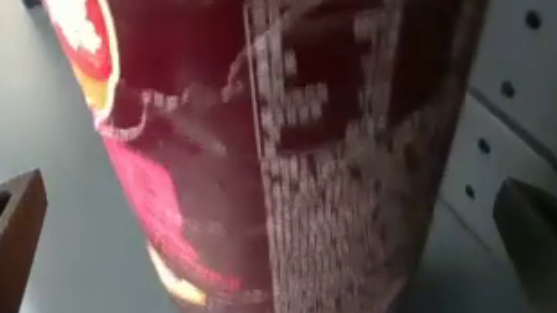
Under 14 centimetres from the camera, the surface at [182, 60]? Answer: yep
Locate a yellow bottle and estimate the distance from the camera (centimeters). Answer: yellow bottle not found
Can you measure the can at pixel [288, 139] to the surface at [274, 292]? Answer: around 3.6 centimetres
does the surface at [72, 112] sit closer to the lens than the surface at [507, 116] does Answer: nope
